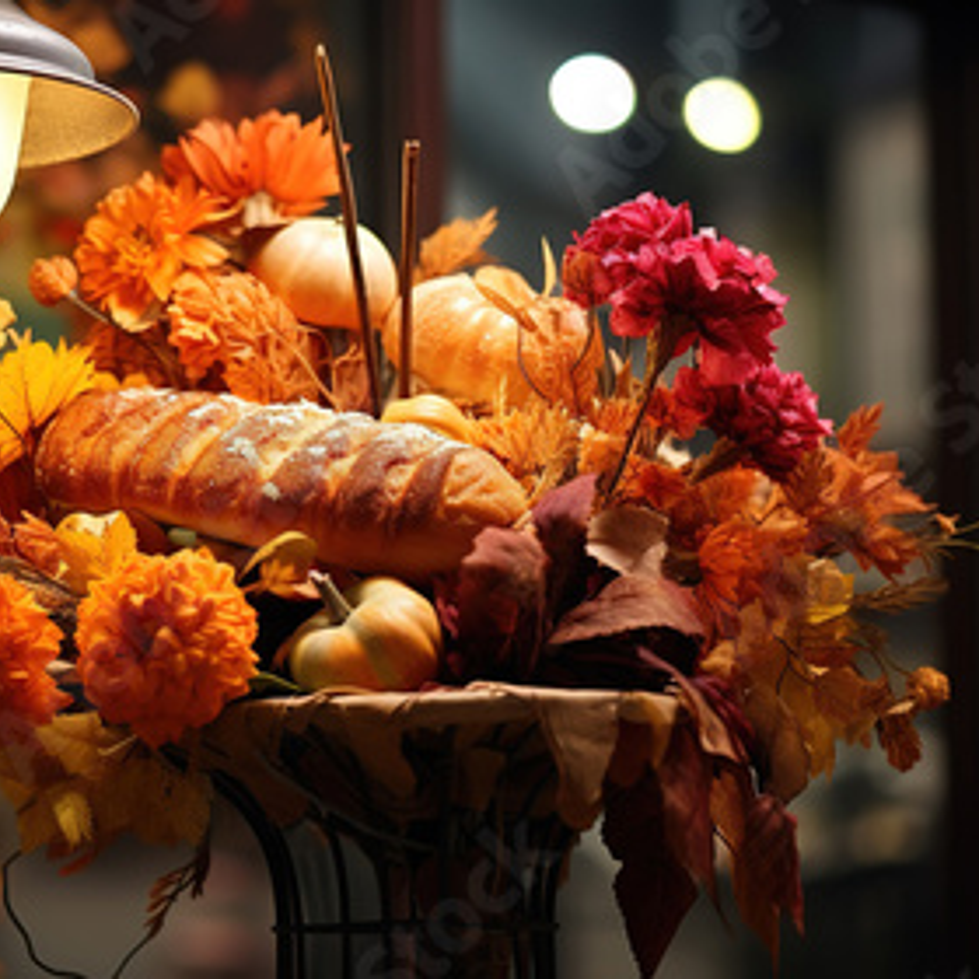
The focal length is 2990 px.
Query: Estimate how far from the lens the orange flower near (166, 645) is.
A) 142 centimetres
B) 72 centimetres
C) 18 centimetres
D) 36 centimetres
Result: A
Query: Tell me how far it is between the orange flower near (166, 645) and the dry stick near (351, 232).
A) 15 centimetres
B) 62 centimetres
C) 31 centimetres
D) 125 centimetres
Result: C
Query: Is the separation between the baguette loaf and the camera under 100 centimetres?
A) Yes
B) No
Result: B
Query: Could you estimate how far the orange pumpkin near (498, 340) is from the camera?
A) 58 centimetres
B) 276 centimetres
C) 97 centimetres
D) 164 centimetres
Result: D
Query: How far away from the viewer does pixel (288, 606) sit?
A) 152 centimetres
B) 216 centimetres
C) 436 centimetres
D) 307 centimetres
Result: A
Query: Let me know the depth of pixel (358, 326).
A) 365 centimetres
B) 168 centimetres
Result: B
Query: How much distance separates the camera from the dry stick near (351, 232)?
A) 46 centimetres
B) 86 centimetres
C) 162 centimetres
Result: C
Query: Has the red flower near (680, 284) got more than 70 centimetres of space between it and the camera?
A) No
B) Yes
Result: B
